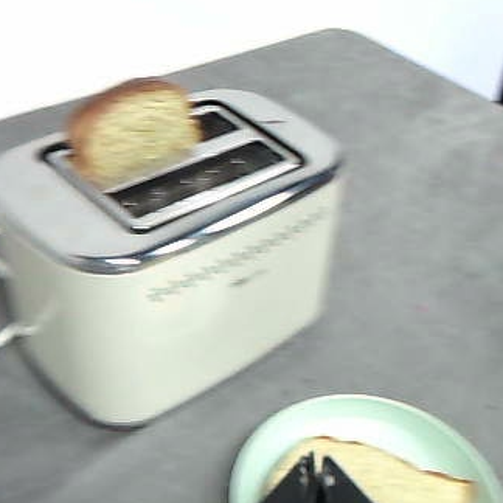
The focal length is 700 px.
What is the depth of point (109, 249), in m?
0.433
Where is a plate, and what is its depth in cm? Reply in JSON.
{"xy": [391, 426], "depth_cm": 58.5}
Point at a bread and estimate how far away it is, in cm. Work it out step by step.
Position in the image: (137, 126)
Endpoints: (72, 156), (189, 102)
Size in pixels = sqrt((189 - 72)**2 + (156 - 102)**2) = 129 px
Real size ~ 9.6 cm
Depth = focal length * real size / size in pixels = 700 * 9.6 / 129 = 52.1 cm
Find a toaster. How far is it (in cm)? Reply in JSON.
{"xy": [154, 283], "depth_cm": 45.1}
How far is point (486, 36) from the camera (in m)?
1.587
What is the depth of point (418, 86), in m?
1.059
